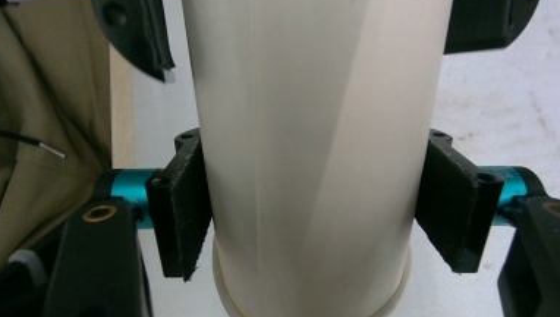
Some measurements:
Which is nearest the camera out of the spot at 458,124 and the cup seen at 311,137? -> cup seen at 311,137
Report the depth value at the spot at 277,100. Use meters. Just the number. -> 0.065
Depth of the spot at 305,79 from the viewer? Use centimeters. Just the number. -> 6.3
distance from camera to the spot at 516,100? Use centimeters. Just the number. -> 21.2
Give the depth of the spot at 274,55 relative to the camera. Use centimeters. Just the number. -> 6.1
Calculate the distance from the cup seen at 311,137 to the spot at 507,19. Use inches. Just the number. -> 2.4
